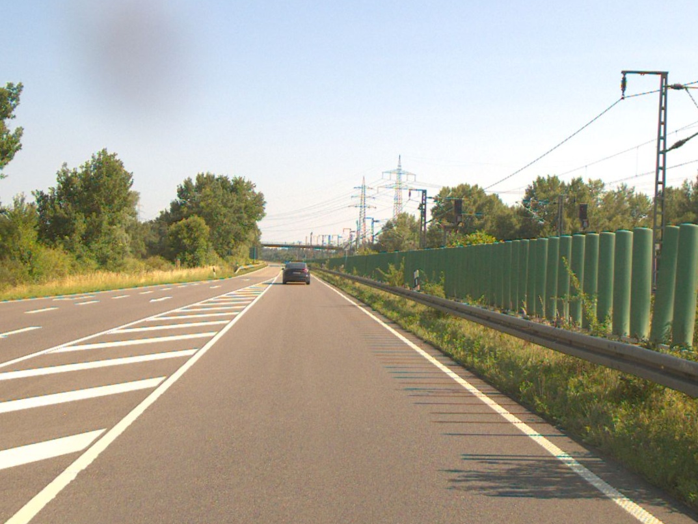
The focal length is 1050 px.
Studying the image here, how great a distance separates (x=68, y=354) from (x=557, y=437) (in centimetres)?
973

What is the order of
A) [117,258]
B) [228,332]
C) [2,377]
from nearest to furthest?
[2,377] < [228,332] < [117,258]

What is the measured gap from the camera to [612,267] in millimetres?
13227

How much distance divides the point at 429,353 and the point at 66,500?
11.5m

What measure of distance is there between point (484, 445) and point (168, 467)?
109 inches

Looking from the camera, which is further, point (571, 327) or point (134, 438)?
point (571, 327)

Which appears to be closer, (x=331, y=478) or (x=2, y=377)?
(x=331, y=478)

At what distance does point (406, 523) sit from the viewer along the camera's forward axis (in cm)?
614

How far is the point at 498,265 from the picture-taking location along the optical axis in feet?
66.7

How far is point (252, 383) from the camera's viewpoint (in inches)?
517

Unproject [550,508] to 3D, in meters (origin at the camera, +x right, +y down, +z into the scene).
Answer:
(1.29, 1.50, 6.78)

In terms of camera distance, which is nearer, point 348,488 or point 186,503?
point 186,503

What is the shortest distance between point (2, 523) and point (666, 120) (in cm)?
3441

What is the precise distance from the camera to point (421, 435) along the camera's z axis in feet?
31.0

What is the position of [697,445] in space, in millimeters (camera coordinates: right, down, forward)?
(2846, 1431, 8677)

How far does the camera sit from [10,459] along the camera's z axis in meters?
8.00

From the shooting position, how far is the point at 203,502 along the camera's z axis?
6683 millimetres

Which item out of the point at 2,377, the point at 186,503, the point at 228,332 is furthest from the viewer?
the point at 228,332

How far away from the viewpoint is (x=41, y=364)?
15192 mm

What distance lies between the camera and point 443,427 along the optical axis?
32.5 ft

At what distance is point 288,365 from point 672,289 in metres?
6.20

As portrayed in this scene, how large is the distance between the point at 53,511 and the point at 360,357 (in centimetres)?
1089

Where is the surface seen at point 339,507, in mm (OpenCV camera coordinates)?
(-64, 1482, 6668)
